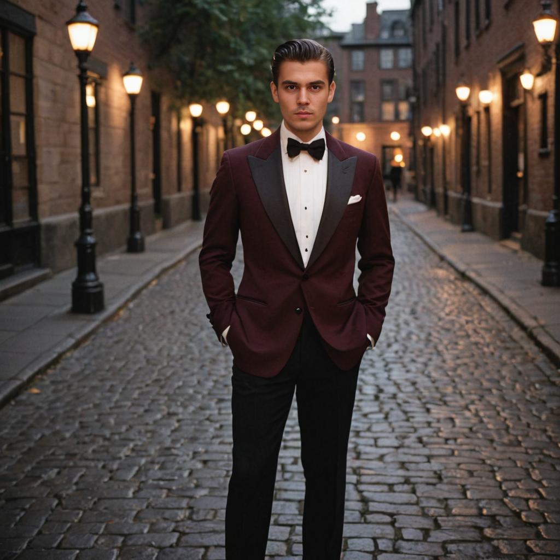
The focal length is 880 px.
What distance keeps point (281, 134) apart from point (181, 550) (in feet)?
6.46

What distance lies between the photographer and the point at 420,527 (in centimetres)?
425

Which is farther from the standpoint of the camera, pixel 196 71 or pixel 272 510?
pixel 196 71

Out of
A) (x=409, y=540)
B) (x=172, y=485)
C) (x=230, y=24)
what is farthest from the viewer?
(x=230, y=24)

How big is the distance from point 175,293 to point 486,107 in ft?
41.0

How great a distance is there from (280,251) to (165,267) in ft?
40.9

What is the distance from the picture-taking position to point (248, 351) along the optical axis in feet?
10.1

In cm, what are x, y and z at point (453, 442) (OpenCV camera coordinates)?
(111, 104, 566)

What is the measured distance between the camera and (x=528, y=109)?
16953 mm

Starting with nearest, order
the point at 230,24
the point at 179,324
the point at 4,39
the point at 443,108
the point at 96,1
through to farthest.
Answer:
the point at 179,324, the point at 4,39, the point at 96,1, the point at 230,24, the point at 443,108

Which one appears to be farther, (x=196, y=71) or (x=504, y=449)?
(x=196, y=71)

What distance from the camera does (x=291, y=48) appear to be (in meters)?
3.08

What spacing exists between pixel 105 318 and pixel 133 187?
801 centimetres

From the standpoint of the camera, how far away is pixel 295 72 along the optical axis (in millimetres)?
3076

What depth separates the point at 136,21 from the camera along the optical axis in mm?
21328

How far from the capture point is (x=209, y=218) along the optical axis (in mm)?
3219

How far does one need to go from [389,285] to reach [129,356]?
554 centimetres

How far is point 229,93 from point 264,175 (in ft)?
73.2

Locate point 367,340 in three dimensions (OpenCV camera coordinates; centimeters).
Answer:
(32, 22, 321)

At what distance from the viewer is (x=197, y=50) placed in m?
23.9

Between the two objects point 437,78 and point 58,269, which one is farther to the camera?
point 437,78

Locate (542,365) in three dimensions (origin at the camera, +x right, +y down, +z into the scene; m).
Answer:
(2.34, 0.76, 7.89)

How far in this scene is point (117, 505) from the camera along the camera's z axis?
4590 mm
